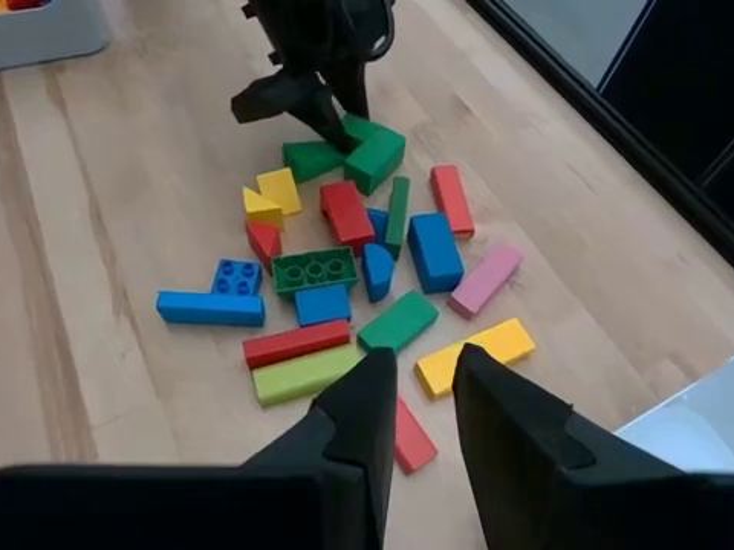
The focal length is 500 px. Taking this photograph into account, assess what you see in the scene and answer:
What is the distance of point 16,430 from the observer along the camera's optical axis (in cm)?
33.3

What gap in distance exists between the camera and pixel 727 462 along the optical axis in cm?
34.6

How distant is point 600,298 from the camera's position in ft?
1.365

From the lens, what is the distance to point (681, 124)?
1454 millimetres

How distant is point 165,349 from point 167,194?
0.150 metres

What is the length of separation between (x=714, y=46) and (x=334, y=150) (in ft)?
4.590

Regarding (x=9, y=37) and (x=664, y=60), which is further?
(x=664, y=60)

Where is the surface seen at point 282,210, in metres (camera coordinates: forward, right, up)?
(0.436, -0.074, 0.057)

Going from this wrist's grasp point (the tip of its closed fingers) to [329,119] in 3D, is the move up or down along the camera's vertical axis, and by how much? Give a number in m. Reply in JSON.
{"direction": "up", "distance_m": 0.156}

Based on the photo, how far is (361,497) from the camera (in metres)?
0.054

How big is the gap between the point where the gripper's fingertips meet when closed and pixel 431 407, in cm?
26.2

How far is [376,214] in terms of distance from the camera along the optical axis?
1.406 ft

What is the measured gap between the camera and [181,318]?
14.52 inches

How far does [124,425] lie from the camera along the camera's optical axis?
1.109ft

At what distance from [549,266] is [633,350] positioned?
0.317ft

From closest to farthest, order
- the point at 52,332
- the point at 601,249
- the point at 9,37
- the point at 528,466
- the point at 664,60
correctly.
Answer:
the point at 528,466
the point at 52,332
the point at 601,249
the point at 9,37
the point at 664,60

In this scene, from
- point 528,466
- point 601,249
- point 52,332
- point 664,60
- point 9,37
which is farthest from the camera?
point 664,60

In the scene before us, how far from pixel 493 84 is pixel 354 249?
0.293 meters

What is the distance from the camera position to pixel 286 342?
0.351m

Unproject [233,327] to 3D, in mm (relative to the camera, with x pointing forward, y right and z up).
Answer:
(381, -102, -40)

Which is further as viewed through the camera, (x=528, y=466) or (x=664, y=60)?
(x=664, y=60)

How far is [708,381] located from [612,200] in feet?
0.678

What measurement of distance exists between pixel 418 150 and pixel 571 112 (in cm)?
19.0

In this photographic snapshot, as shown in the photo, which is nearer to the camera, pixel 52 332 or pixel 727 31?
pixel 52 332

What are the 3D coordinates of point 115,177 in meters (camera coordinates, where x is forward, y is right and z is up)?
(0.450, -0.226, 0.087)

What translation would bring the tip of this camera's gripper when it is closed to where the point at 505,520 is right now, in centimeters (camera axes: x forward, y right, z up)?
(-3.4, 0.7, -1.9)

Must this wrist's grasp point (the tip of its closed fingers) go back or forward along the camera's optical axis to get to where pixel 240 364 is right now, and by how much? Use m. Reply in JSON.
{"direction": "forward", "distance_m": 0.258}
